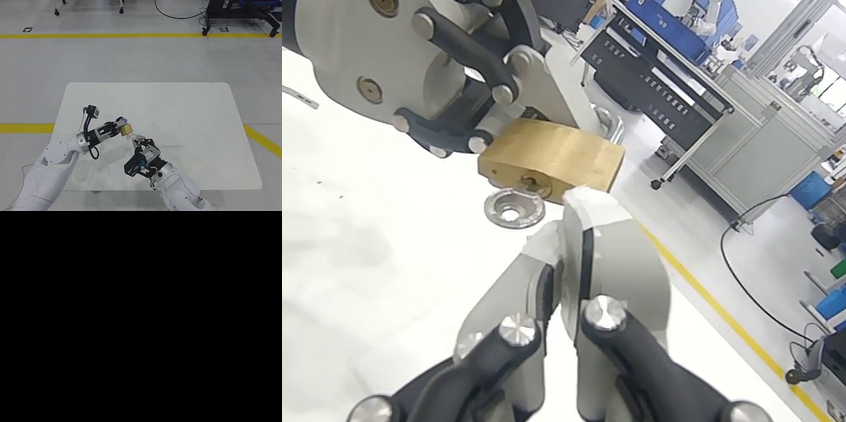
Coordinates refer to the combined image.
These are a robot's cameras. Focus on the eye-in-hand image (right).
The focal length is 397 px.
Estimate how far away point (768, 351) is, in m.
2.038
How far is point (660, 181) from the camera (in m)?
2.772
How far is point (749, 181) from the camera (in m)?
3.032
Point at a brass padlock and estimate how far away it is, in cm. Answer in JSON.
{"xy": [552, 157], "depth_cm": 17.2}
